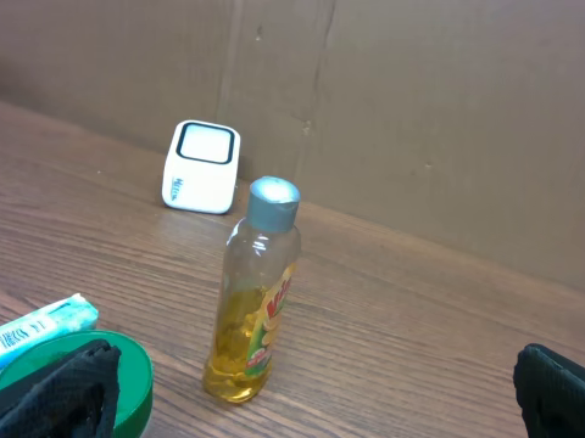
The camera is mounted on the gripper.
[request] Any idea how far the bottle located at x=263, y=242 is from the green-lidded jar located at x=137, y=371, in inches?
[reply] 3.7 inches.
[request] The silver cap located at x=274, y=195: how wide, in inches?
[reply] 1.1 inches.
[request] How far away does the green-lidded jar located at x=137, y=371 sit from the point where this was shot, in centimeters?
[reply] 19.4 centimeters.
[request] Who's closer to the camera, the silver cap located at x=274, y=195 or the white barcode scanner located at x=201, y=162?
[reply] The silver cap.
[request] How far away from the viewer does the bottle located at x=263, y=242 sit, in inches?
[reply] 9.4 inches.
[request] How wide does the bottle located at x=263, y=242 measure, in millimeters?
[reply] 40 millimeters.
